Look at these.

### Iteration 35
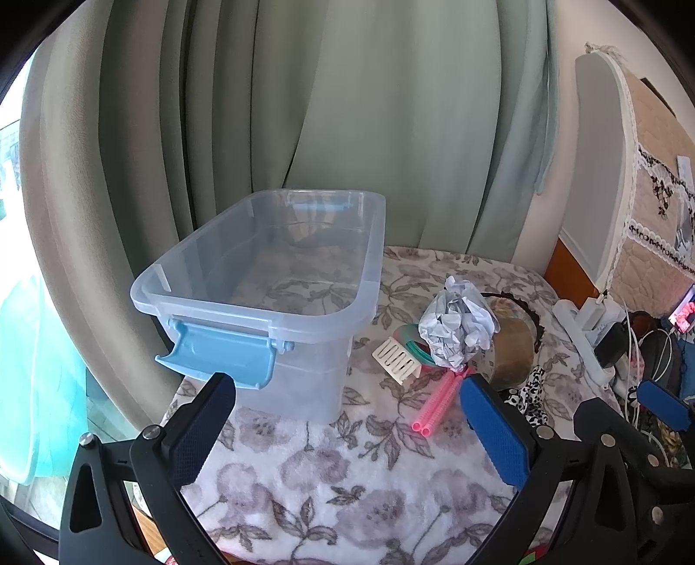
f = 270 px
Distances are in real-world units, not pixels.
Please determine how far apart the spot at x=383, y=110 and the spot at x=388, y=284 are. 30.4 cm

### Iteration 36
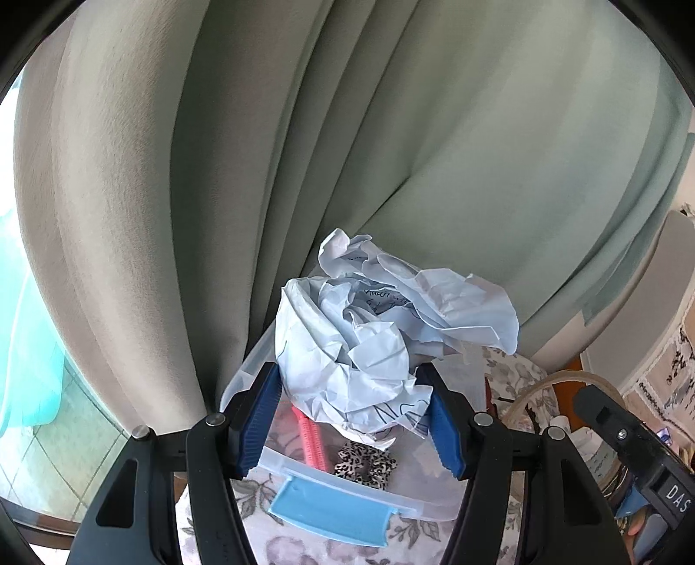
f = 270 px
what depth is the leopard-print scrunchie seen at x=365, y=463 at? 28.0 cm
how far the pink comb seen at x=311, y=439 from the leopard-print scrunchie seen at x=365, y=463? 7.3 cm
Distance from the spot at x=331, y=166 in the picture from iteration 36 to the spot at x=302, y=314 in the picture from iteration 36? 32.0 cm
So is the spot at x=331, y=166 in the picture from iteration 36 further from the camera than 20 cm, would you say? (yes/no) yes

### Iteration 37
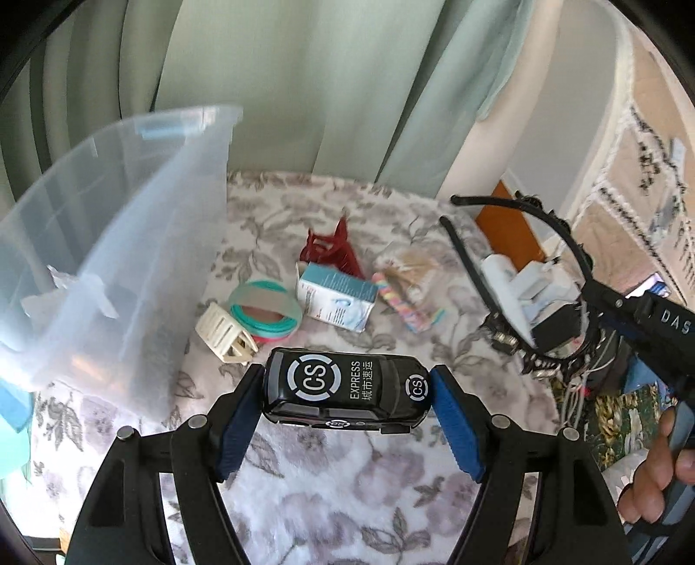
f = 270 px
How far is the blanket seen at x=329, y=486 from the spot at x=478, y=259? 37.6 cm
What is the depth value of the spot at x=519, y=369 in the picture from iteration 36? 50.6 cm
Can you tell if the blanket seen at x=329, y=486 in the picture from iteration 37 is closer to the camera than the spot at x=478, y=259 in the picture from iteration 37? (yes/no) yes
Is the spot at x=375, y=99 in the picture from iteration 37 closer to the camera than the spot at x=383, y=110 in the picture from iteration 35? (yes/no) yes
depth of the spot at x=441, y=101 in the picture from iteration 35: 33.8 cm
